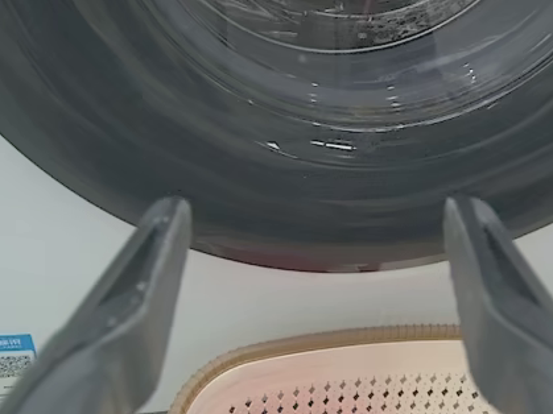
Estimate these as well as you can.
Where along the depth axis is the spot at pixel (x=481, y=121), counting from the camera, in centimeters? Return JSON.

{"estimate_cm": 42}

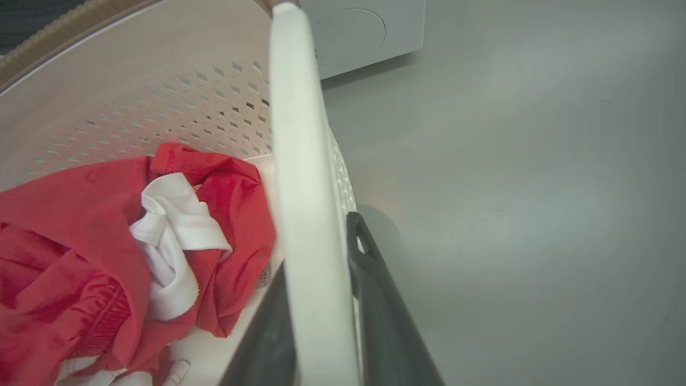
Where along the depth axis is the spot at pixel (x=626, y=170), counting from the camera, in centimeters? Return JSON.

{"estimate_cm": 19}

